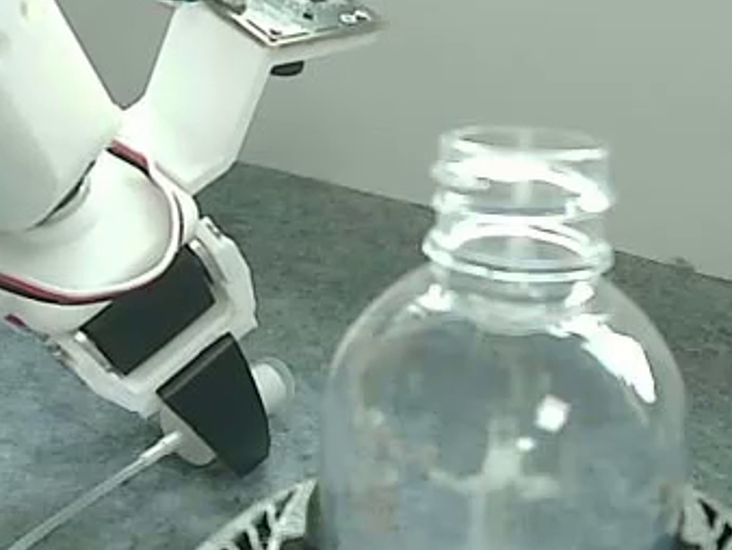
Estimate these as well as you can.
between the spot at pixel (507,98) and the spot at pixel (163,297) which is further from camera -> the spot at pixel (507,98)
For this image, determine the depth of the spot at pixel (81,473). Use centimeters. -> 29.9 centimetres
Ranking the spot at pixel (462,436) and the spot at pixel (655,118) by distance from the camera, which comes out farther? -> the spot at pixel (655,118)
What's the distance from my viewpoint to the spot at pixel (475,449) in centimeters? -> 12.2 centimetres
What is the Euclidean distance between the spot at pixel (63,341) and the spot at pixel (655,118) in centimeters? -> 27.7 centimetres
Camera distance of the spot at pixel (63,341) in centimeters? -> 25.2 centimetres
